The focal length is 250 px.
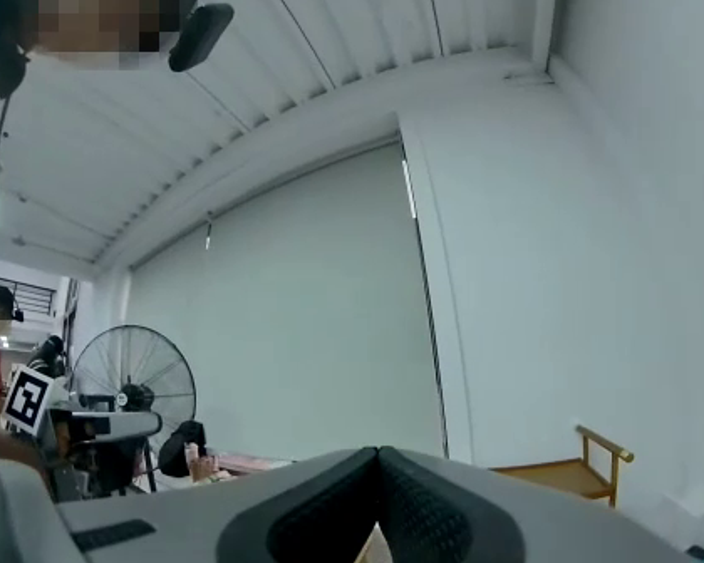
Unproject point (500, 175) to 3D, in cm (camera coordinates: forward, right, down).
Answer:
(105.8, 67.3, -52.4)

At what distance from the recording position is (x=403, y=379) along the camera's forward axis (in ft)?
3.713

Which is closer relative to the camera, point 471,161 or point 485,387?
point 485,387

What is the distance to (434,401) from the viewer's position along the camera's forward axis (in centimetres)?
104.4

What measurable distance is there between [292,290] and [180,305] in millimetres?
1226

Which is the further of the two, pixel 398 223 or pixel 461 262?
pixel 398 223

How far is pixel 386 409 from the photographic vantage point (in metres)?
1.117

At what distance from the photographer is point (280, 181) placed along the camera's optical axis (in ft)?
6.073

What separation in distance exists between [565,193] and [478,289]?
0.623 meters

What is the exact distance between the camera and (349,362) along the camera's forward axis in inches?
49.62

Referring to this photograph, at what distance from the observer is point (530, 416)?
0.729 m

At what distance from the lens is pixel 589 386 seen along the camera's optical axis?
0.663 metres

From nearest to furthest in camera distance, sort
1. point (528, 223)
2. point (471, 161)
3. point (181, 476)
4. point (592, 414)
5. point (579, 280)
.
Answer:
point (592, 414), point (579, 280), point (528, 223), point (471, 161), point (181, 476)

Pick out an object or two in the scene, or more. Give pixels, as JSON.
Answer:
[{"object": "fan", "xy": [131, 367]}]

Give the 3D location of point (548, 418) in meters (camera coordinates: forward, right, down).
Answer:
(0.695, 0.743, 0.494)

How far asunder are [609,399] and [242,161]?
2.430 m

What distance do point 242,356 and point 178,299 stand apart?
0.992m

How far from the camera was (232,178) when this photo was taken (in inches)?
72.13
